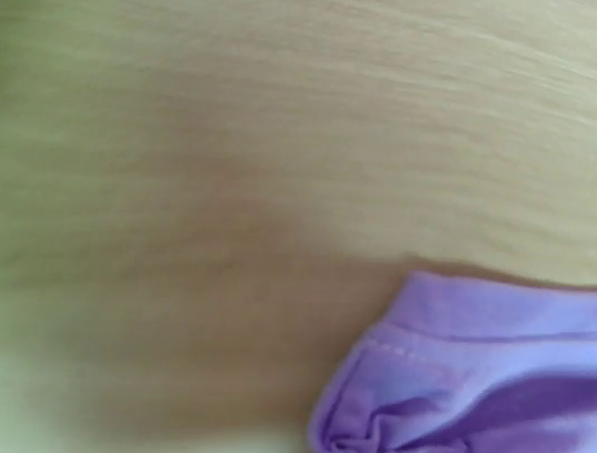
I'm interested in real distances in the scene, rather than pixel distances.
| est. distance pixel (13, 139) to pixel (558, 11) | 0.156 m. |
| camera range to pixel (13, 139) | 0.093 m. |
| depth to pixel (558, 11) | 0.117 m. |
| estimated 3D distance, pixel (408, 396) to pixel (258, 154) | 0.066 m. |
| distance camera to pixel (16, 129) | 0.094 m. |
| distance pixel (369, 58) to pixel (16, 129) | 0.087 m. |
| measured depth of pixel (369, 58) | 0.107 m. |
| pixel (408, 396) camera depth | 0.103 m. |
